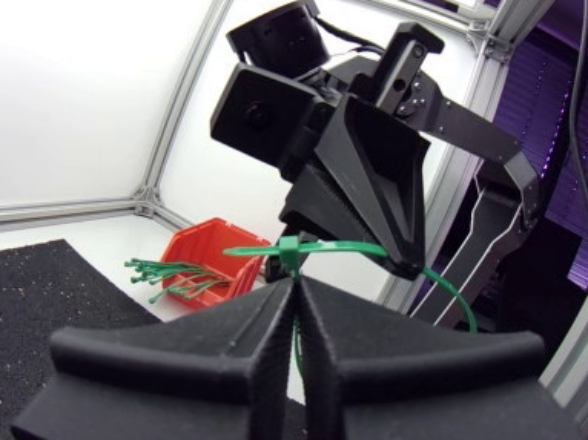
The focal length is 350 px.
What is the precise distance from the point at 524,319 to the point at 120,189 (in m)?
1.484

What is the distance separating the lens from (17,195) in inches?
22.08

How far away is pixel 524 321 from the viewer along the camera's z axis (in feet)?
3.652

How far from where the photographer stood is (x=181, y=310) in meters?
0.601

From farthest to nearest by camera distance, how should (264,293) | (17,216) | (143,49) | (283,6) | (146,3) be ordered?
(143,49) > (146,3) > (17,216) > (283,6) > (264,293)

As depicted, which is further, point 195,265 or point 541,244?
point 541,244

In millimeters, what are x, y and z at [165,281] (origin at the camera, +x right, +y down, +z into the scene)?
(-224, 110, 574)

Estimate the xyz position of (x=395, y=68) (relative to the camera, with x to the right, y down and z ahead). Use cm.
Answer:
(5.0, -7.4, 15.5)

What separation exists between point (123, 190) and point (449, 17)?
96.1cm

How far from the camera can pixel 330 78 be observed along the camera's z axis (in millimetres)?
228

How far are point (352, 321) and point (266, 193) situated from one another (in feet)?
2.674

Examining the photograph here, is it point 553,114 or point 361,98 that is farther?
point 553,114

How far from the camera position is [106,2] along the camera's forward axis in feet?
1.776

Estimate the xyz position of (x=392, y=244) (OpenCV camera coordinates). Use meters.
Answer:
(0.031, 0.008, 0.107)

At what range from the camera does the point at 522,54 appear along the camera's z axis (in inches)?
79.27

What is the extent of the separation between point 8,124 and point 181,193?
0.530m

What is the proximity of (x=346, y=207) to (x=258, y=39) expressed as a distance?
143mm

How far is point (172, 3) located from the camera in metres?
0.706

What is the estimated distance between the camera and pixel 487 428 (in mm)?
30

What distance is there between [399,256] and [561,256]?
189.7 centimetres

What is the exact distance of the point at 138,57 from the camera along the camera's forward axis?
0.711 meters

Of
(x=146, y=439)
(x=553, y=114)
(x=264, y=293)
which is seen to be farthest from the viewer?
(x=553, y=114)

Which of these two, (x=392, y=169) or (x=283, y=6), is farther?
(x=283, y=6)
